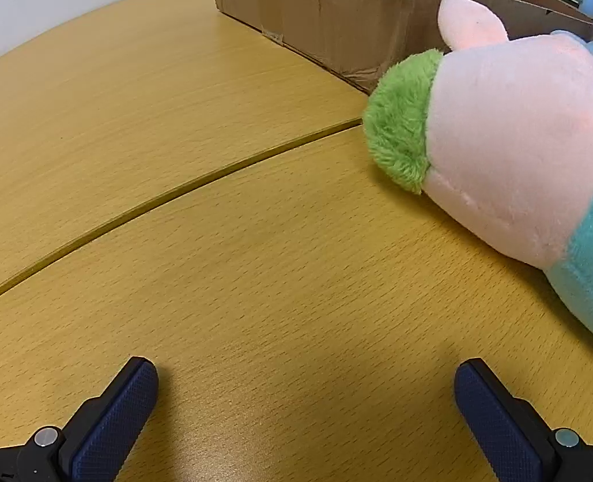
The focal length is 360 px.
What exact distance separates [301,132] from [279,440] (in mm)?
173

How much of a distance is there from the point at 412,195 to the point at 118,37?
1.537 ft

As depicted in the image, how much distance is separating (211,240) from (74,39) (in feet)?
1.85

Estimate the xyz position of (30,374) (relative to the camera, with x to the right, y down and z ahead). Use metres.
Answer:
(-0.128, 0.061, 0.125)

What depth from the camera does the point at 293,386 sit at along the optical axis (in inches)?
4.89

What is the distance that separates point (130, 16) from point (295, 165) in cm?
53.3

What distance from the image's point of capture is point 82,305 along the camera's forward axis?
14.8cm

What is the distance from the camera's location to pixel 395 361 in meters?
0.13

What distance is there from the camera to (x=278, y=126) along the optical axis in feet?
0.72

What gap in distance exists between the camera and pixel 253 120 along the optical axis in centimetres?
22.6

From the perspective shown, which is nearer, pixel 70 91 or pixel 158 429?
pixel 158 429

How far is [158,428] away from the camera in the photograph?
11.4 centimetres

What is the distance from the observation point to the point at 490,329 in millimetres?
133

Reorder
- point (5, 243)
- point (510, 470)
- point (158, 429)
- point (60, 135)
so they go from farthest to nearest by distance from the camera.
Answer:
point (60, 135) > point (5, 243) > point (158, 429) > point (510, 470)

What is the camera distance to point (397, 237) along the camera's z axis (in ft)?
0.55

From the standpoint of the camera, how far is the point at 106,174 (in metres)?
0.20

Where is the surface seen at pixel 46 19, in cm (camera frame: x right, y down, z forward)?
(-60.0, -53.8, 56.6)

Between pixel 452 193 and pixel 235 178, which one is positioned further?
pixel 235 178

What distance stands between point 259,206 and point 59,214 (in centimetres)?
12.7

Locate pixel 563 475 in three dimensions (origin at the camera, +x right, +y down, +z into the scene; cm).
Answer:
(5.7, 5.0, 4.7)

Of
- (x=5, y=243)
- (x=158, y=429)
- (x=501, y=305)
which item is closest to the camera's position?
(x=158, y=429)

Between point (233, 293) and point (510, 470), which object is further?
point (233, 293)

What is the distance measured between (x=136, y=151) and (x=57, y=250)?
85 mm
